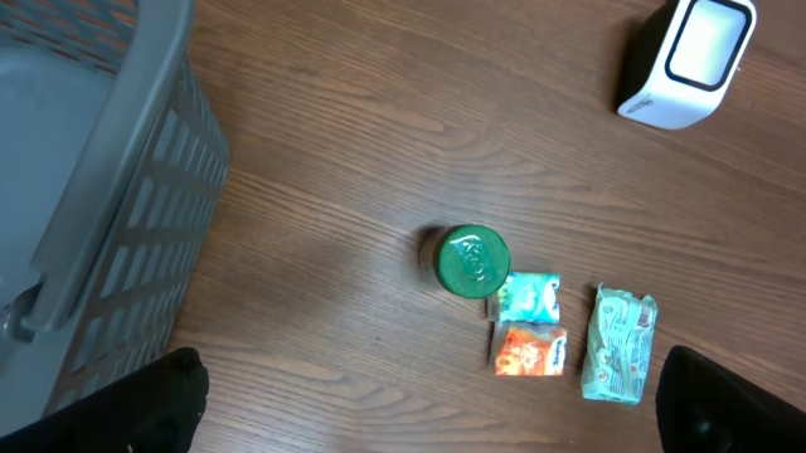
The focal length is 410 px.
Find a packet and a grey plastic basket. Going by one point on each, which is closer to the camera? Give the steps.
Packet: at (625, 315), depth ≈ 44.7 cm
Grey plastic basket: at (116, 152), depth ≈ 13.6 cm
Depths: 13.6 < 44.7
Closer to the camera: grey plastic basket
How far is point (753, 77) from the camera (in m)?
0.514
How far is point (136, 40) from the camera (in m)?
0.139
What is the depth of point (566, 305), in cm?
46.1
